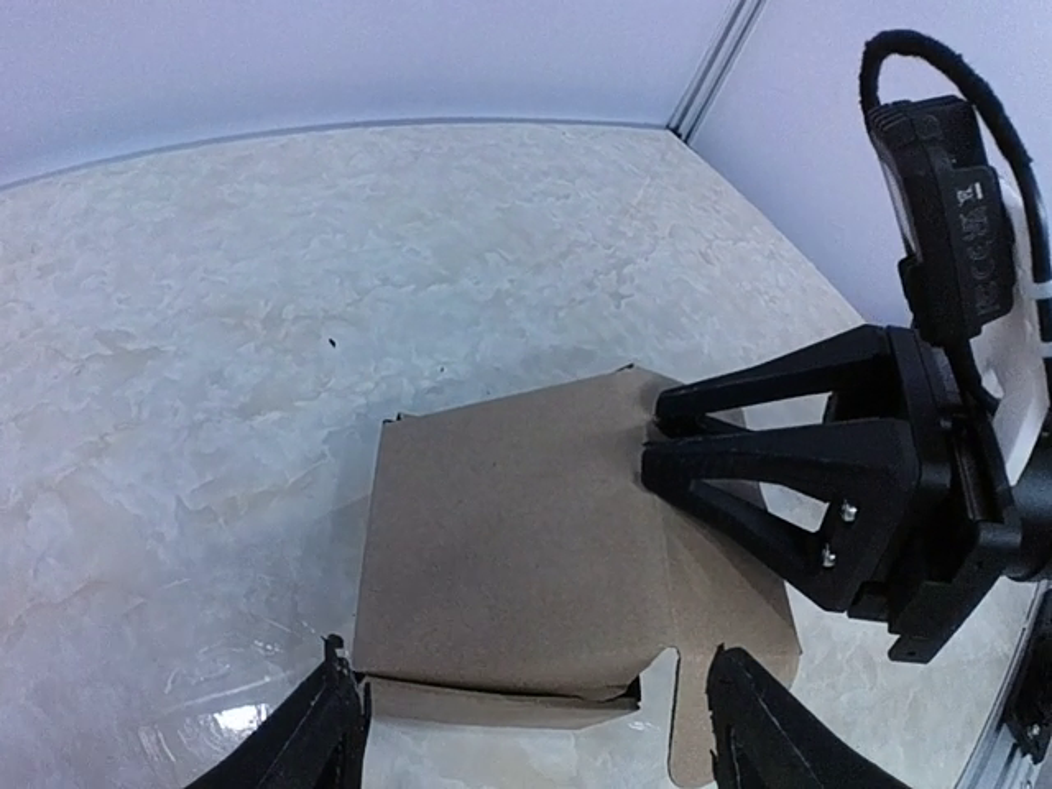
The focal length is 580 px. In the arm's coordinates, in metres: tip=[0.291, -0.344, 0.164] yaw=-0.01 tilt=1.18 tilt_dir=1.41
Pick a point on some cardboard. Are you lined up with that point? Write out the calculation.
Cardboard: pixel (528, 579)
Where the gripper would land, going straight down: (411, 749)
Error right in the image ≈ 0.020 m
Error up in the image ≈ 0.044 m
Image right, in the arm's axes = (cos(yaw), sin(yaw)) = (cos(-0.01), sin(-0.01)) = (1.000, -0.010)
Image up, in the arm's axes = (-sin(yaw), cos(yaw)) = (0.010, 1.000)
Move = error right × image right + error up × image up = 0.020 × (1.000, -0.010) + 0.044 × (0.010, 1.000) = (0.020, 0.044) m
Target = tip + move = (0.291, -0.344) + (0.020, 0.044) = (0.311, -0.300) m
Distance to move = √(0.020² + 0.044²) = 0.048 m
Lined up (within 0.02 m)? 0.048 ≥ 0.02, so no
